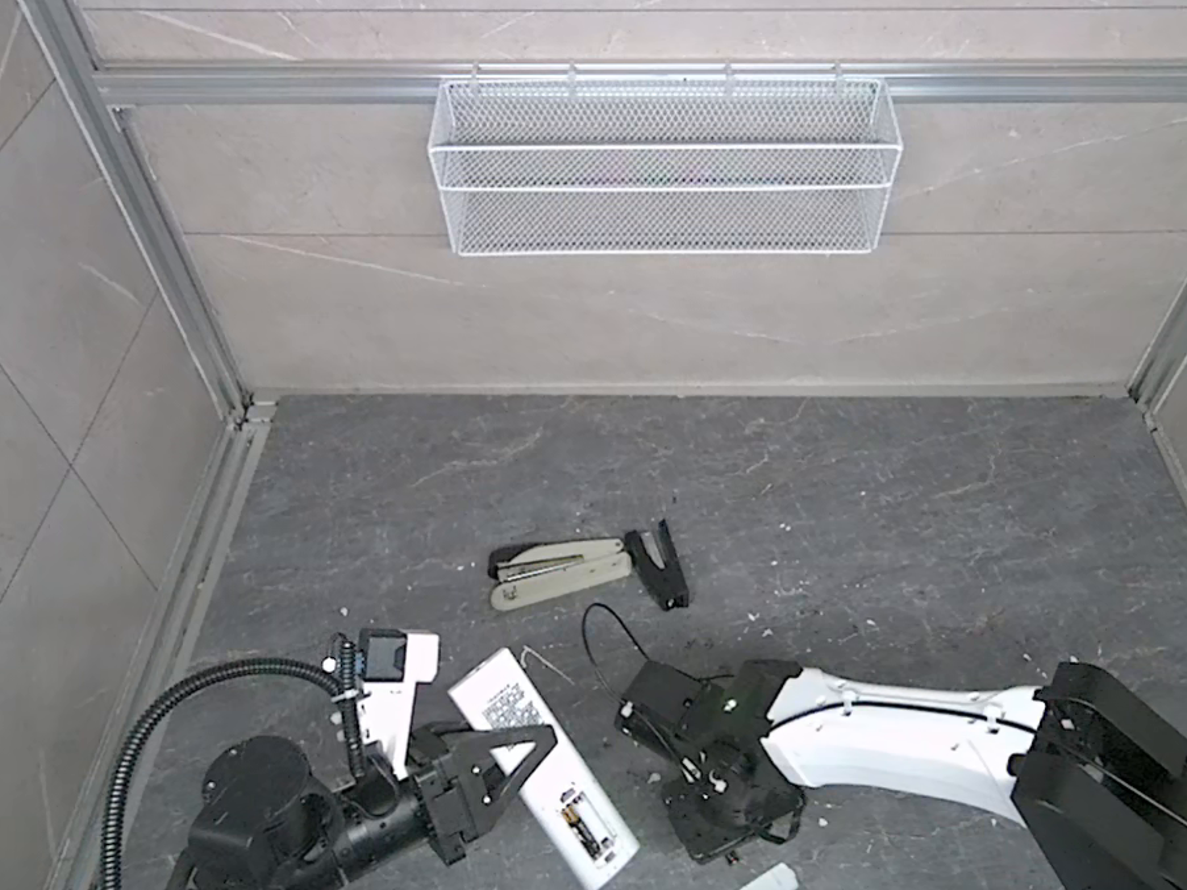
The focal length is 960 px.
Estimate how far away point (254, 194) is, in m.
1.040
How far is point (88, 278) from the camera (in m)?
0.971
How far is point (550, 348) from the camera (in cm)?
120.0
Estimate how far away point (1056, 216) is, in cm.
107.3
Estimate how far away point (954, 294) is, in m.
1.151
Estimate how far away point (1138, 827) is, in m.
0.480
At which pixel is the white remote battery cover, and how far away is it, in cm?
(767, 889), 84.6 cm
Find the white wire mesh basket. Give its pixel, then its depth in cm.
(512, 179), 89.8 cm
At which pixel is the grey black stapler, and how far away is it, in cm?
(527, 572), 103.6 cm
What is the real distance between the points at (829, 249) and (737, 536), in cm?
33.4
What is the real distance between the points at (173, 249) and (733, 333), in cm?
65.4
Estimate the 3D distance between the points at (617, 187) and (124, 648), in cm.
72.7
